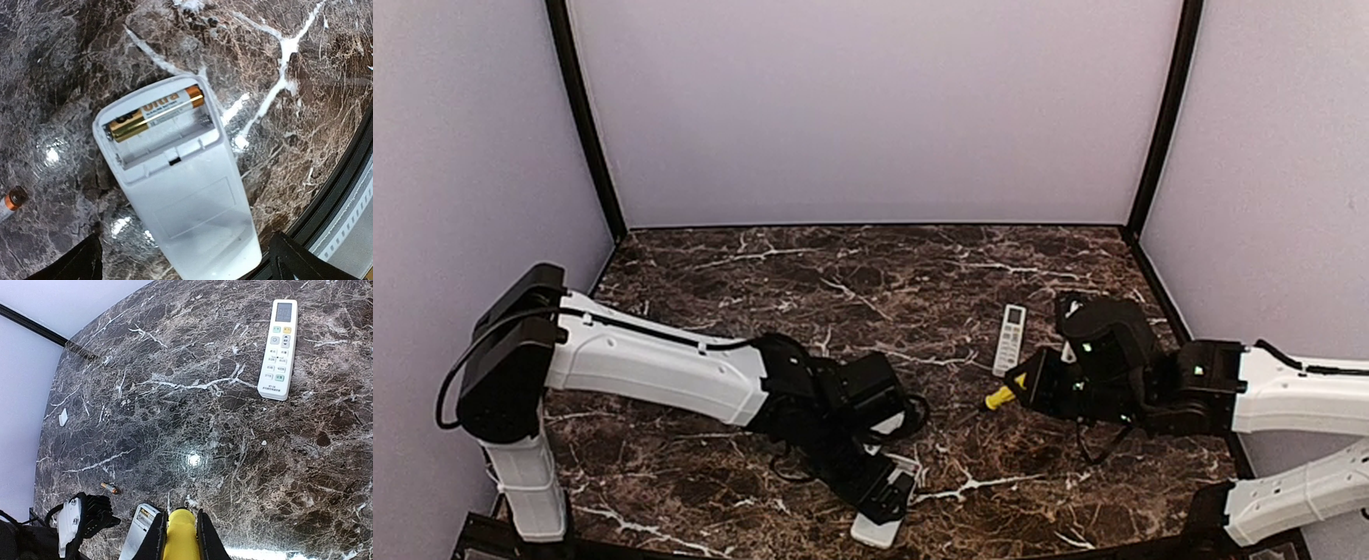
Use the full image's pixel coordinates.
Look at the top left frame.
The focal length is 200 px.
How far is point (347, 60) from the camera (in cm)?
12.5
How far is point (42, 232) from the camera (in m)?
0.092
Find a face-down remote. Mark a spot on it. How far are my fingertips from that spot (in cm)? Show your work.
Where the fingertips would meet: pixel (186, 246), depth ≈ 9.2 cm
Face-down remote: pixel (186, 198), depth ≈ 8.9 cm
Ahead = object depth - fingertip depth = 8.9 - 9.2 = -0.3 cm
Right of the fingertips ≈ 0.0 cm
Down from the fingertips ≈ -2.7 cm
Straight-line distance = sqrt(ahead^2 + right^2 + down^2) = sqrt((-0.3)^2 + 0.0^2 + (-2.7)^2) = 2.7 cm
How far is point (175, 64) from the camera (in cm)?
9.4
